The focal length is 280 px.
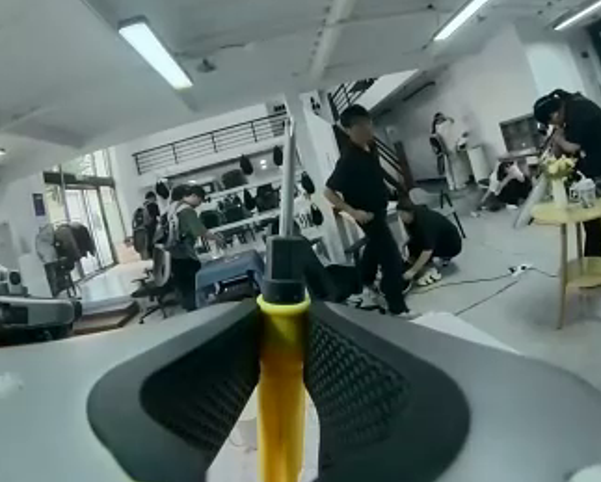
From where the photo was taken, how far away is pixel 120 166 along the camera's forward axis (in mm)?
4537

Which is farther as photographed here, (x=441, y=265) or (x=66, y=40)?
(x=441, y=265)

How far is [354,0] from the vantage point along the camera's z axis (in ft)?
6.018

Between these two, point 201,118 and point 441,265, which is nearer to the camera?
point 441,265

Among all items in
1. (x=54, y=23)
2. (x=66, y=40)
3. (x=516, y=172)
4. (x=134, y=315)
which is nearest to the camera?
(x=54, y=23)

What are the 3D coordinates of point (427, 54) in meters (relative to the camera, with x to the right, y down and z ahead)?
(2.142, -2.908, 3.693)

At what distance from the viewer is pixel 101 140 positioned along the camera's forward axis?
3475 mm

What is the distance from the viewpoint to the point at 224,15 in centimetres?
184.7

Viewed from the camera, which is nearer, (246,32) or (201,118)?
(246,32)

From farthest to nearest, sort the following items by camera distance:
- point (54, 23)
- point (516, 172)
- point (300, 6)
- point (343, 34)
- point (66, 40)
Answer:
1. point (516, 172)
2. point (343, 34)
3. point (300, 6)
4. point (66, 40)
5. point (54, 23)

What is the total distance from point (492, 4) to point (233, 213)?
4.342 meters

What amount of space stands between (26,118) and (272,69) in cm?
312.4

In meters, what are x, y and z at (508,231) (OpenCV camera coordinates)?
(2.484, 0.008, 3.002)

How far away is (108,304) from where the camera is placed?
402.0 centimetres

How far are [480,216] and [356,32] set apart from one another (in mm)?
3199

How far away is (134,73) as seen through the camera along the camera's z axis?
7.460 ft

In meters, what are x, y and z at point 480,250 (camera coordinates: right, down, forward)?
(1.979, 0.183, 2.885)

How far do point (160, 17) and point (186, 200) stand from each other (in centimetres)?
217.4

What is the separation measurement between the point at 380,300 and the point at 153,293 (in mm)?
2920

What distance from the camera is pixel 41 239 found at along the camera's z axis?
4188 millimetres

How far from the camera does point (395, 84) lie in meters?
4.484

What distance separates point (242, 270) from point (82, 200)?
439.9 centimetres

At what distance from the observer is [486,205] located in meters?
4.141
